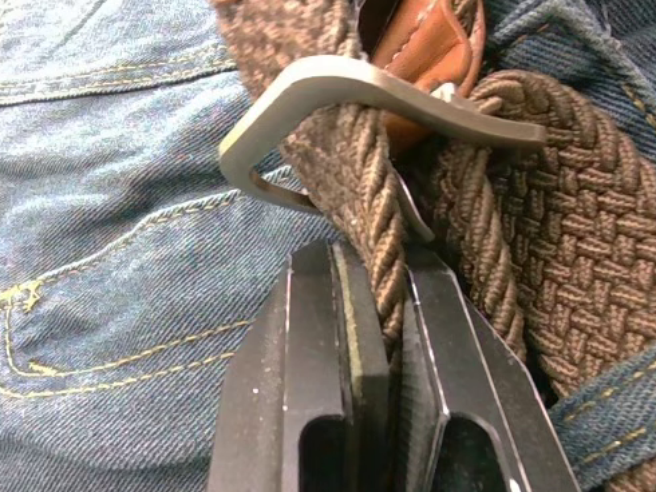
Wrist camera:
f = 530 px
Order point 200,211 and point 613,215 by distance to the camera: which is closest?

point 613,215

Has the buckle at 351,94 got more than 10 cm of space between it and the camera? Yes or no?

no

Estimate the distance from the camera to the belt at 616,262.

8.0 cm

